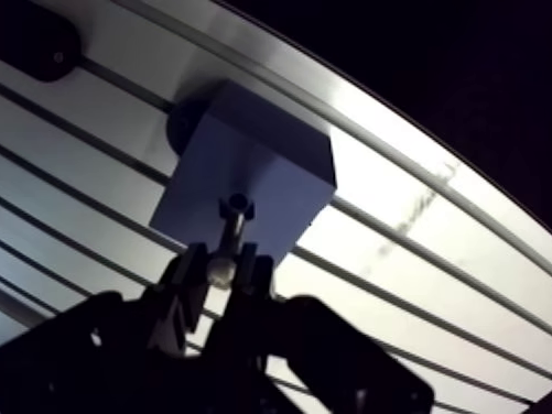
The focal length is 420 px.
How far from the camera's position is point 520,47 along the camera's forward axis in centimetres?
82.5

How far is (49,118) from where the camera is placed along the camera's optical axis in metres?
0.273

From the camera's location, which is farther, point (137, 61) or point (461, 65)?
point (461, 65)

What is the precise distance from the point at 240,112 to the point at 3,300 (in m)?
0.340

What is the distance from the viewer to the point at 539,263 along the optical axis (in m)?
0.313

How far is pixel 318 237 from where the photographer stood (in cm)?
30.5

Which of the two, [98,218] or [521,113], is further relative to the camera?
[521,113]

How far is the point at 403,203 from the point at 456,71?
2.418 feet

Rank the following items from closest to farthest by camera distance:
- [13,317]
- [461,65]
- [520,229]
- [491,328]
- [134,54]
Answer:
[134,54]
[520,229]
[491,328]
[13,317]
[461,65]

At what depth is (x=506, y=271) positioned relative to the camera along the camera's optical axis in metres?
0.311

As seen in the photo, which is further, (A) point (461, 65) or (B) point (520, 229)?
(A) point (461, 65)

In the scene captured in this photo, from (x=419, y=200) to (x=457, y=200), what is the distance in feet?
0.105

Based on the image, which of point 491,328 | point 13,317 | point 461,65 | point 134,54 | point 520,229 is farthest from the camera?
point 461,65

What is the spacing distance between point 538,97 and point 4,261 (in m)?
1.102

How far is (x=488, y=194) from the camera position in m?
0.277

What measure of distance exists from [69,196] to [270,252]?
17.9 cm

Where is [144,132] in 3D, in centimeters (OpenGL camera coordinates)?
(-8.9, 5.0, -27.3)

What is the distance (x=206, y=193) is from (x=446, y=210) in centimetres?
17.5

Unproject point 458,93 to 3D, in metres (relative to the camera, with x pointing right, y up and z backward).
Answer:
(0.423, 0.269, -0.894)

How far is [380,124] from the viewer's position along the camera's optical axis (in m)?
0.259

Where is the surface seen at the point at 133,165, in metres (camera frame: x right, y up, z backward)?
(-0.102, 0.030, -0.290)

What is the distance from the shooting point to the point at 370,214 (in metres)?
0.292

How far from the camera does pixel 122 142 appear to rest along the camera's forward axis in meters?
0.277
